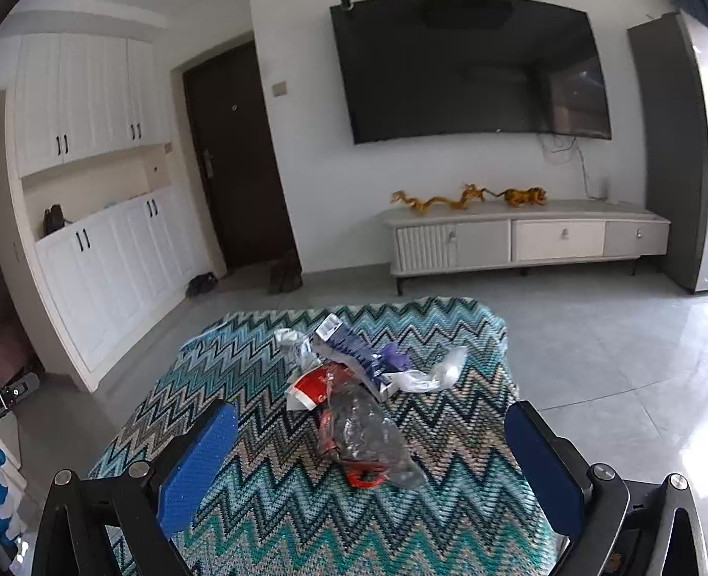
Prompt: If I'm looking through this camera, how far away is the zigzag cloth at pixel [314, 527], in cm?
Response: about 24 cm

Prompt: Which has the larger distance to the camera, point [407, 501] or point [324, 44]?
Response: point [324, 44]

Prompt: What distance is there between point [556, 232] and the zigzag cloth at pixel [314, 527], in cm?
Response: about 169 cm

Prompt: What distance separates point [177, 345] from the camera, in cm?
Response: about 171 cm

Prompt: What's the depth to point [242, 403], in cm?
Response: about 43 cm

